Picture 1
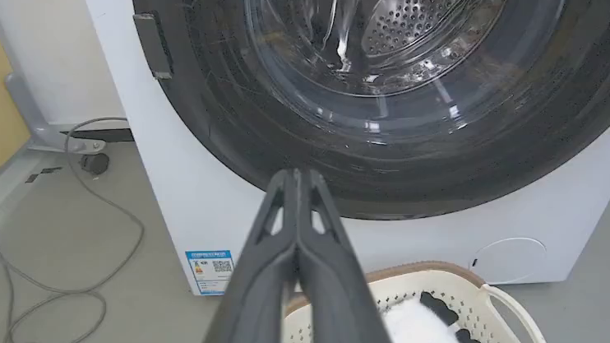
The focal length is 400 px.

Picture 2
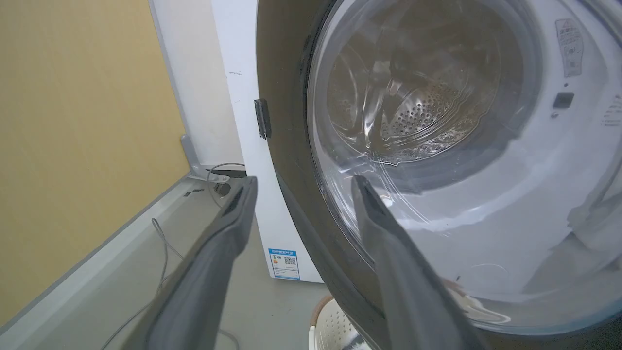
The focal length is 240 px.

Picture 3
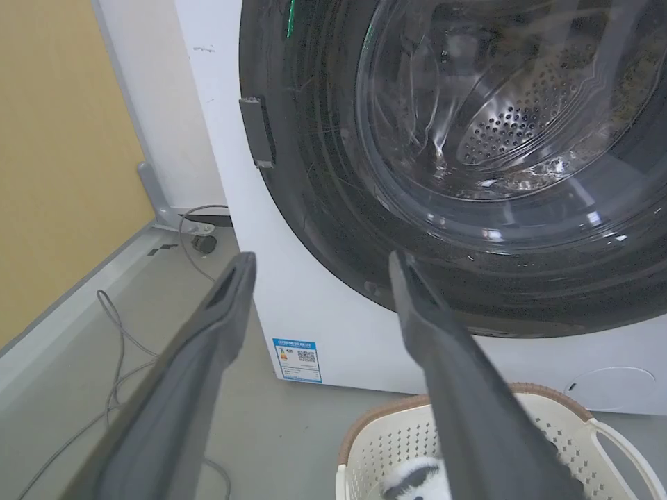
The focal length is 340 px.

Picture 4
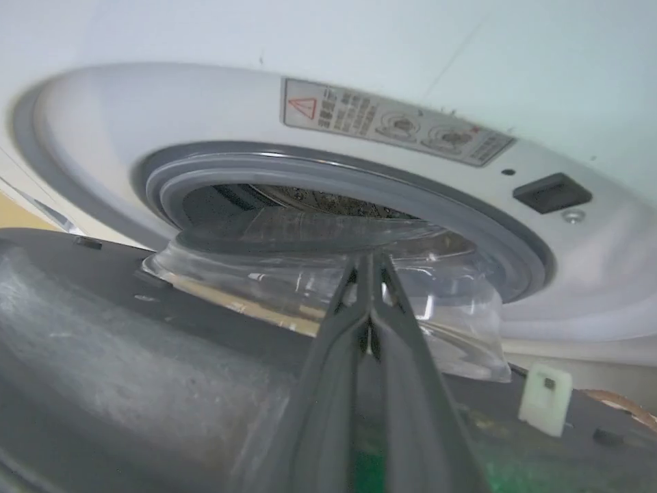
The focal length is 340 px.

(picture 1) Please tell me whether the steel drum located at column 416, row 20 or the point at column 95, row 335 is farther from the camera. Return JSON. {"value": "point at column 95, row 335"}
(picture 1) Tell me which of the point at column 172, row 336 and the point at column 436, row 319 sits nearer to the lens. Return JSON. {"value": "point at column 436, row 319"}
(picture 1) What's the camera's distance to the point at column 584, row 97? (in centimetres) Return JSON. {"value_cm": 39.1}
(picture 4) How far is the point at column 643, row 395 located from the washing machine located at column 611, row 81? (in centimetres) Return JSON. {"value_cm": 53.6}
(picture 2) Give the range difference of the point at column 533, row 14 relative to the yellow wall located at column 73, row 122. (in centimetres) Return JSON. {"value_cm": -34.2}
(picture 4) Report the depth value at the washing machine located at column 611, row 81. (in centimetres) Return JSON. {"value_cm": 6.6}
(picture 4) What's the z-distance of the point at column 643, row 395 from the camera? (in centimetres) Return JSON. {"value_cm": 39.3}
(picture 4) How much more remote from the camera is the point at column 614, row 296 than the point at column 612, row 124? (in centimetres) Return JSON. {"value_cm": 14.3}
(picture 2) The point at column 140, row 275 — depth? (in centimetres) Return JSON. {"value_cm": 70.5}
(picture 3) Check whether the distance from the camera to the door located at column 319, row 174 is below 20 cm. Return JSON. {"value": false}
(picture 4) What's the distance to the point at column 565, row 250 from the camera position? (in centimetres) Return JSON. {"value_cm": 18.0}
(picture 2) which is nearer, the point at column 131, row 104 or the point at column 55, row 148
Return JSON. {"value": "point at column 55, row 148"}
